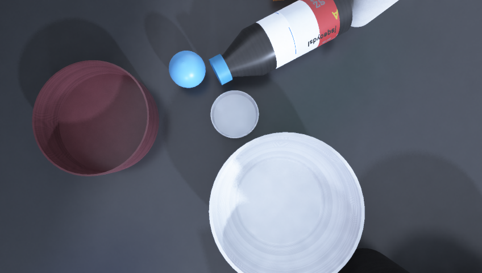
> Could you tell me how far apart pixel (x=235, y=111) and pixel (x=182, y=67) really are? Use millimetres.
76
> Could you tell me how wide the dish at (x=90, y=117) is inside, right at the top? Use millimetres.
117
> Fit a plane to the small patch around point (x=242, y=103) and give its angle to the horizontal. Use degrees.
0
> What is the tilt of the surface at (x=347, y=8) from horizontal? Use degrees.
28
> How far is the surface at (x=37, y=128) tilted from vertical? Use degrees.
1
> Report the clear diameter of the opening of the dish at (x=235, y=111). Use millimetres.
53
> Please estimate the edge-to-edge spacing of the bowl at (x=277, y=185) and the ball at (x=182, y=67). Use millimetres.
87
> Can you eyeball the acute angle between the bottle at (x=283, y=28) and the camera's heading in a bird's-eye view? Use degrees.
63
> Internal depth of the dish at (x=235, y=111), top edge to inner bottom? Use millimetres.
8
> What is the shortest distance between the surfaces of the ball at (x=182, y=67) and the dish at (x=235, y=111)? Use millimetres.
25
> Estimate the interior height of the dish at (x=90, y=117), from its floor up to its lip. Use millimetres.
34
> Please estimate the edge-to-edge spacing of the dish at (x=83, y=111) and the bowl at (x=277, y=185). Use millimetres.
85
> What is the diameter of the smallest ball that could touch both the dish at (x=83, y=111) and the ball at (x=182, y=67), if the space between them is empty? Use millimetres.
31
